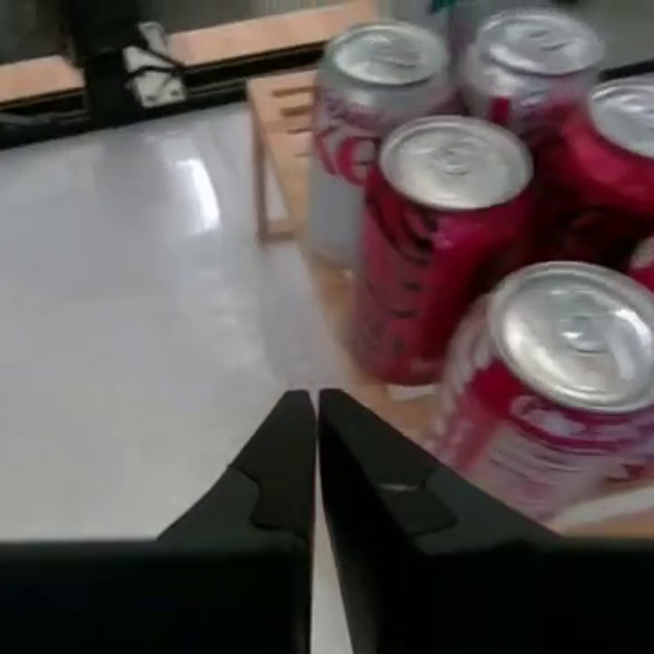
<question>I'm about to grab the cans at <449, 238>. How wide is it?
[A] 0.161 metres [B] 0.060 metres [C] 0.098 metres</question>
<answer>B</answer>
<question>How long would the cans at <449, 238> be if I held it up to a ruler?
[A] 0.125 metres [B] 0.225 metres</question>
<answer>A</answer>
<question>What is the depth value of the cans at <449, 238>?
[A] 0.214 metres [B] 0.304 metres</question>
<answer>A</answer>
